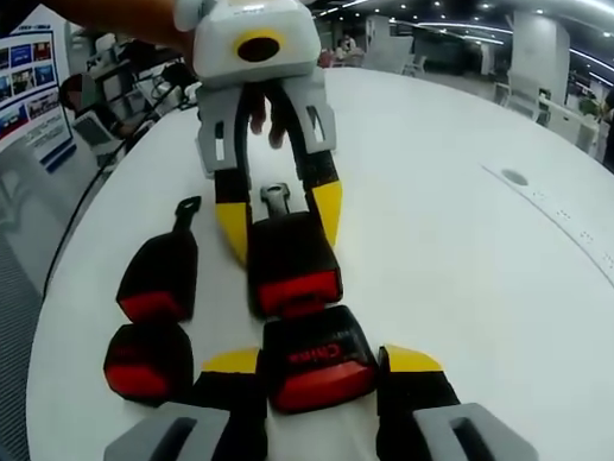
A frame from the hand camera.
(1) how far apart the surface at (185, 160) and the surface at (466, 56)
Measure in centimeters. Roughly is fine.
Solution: 572
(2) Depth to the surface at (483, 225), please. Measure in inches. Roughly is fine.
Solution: 7
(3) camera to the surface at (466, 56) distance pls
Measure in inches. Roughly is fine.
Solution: 134
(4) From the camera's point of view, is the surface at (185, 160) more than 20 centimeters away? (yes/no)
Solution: Yes.
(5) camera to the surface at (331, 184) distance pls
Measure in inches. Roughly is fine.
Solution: 6
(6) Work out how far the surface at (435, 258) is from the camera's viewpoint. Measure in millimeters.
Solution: 162
